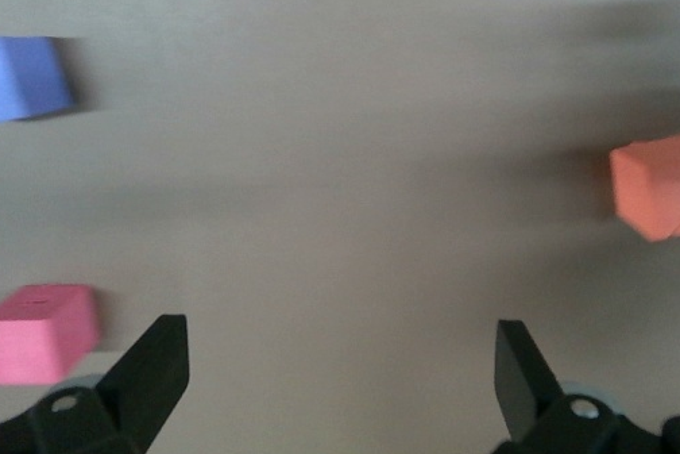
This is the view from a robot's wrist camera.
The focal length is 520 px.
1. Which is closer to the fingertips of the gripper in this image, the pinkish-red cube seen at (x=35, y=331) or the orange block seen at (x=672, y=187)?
The orange block
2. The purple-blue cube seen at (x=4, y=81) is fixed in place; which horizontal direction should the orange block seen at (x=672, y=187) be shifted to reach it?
Left
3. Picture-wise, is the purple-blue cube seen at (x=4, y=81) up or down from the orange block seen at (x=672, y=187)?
Up
